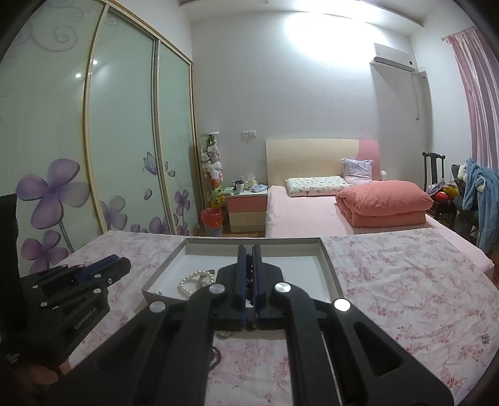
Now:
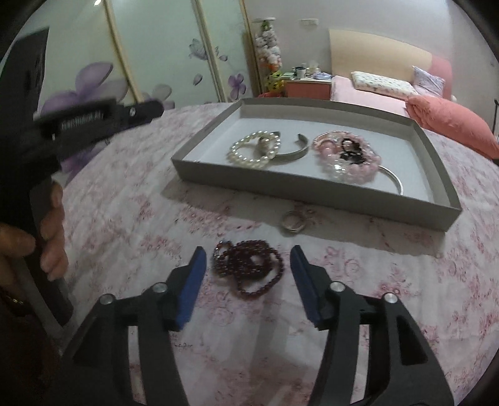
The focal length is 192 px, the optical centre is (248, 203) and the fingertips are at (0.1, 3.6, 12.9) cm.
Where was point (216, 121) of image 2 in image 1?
[169, 260]
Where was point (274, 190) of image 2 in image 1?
[211, 314]
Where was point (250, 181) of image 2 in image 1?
[195, 309]
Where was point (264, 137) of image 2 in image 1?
[203, 275]
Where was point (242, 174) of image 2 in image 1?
[189, 305]
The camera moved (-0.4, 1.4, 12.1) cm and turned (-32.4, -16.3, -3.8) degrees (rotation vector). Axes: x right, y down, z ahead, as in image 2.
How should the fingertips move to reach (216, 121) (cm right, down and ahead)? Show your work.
Match in image 1: (169, 260)
Lens distortion: too large to triangulate
Depth by eye ~ 27.9 cm
Right of the camera ~ -5.0 cm
Down from the camera ~ -12.8 cm
From the fingertips = (right, down, depth) - fingertips = (-5.0, -12.8, 27.9) - (0.1, 3.6, 12.9) = (-5.1, -16.4, 15.0) cm
Between the fingers? no
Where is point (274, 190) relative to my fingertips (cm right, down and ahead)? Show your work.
Match in image 1: (211, 314)
Lens distortion: too large to triangulate
Depth by eye ~ 18.0 cm
Right of the camera = (x - centre x) * depth / focal length = (274 - 248) * 18.0 / 192 = 2.4 cm
Down from the camera = (y - centre y) * depth / focal length = (190 - 203) * 18.0 / 192 = -1.2 cm
From the fingertips = (right, down, depth) - fingertips = (2.4, -1.2, 18.0) - (0.1, 3.6, 12.9) = (2.3, -4.8, 5.1) cm
Between the fingers? no
